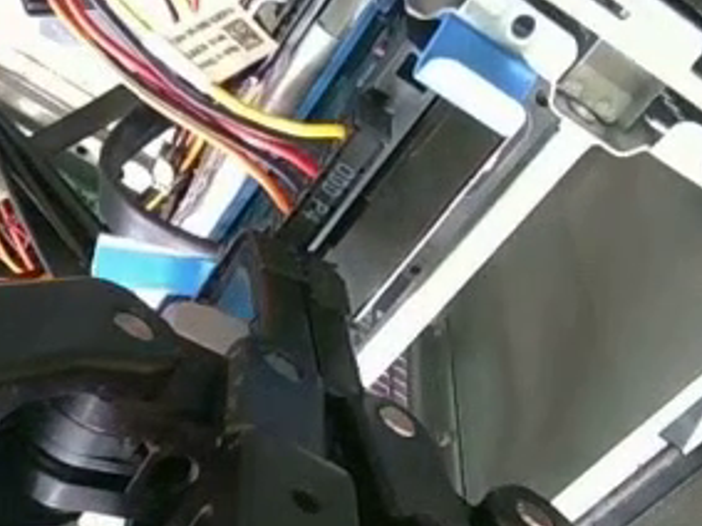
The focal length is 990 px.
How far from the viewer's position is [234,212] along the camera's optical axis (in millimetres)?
173

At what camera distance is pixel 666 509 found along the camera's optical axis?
164 millimetres

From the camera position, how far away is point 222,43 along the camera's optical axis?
16.4 cm

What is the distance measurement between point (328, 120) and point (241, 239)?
24 millimetres

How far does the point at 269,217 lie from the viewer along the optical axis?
6.55 inches

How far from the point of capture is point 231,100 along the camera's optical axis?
15.3cm

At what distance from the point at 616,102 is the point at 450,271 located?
0.036 meters

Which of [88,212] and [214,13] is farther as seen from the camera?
[88,212]

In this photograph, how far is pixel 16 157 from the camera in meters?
0.250

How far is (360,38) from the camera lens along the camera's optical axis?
0.158 m

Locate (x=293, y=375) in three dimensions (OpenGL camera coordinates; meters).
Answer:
(-0.007, -0.014, -0.119)

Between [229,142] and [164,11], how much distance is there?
0.163m

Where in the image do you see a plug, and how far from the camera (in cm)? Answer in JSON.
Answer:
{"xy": [318, 187], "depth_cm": 15.1}

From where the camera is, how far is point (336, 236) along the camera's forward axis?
0.166 metres

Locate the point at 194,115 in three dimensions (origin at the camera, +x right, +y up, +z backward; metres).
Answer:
(-0.025, 0.023, -0.156)

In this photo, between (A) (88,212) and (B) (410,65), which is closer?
(B) (410,65)

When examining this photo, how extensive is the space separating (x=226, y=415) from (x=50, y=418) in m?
0.019

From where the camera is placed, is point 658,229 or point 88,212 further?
point 88,212
